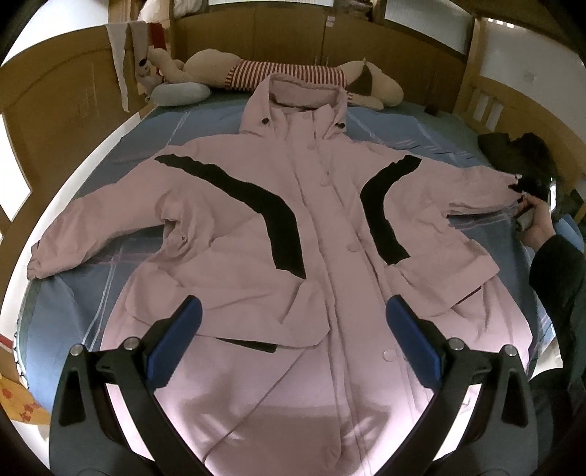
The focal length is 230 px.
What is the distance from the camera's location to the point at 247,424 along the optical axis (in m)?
0.140

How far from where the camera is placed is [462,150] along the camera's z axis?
67.8 centimetres

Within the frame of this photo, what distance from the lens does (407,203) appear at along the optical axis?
0.359 m

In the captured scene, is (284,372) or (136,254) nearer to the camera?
(284,372)

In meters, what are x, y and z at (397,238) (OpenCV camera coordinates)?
(0.158, 0.007, 0.306)

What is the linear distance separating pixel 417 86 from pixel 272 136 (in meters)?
1.265

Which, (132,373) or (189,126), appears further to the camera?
(189,126)

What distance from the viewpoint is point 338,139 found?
1.660 feet

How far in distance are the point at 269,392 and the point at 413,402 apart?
0.495ft

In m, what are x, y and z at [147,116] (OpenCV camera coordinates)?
(-0.613, -0.502, 0.727)

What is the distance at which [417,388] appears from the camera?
0.549ft

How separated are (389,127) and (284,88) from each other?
0.394 metres

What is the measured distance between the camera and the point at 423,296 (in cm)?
22.7

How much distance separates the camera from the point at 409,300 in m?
0.228

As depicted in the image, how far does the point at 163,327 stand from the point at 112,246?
0.329m

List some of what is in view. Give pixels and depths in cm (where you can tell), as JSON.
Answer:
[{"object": "bed", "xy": [421, 125], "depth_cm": 75.3}, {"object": "plush toy", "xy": [277, 73]}]

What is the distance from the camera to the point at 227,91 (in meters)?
0.871

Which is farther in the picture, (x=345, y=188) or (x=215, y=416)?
(x=345, y=188)
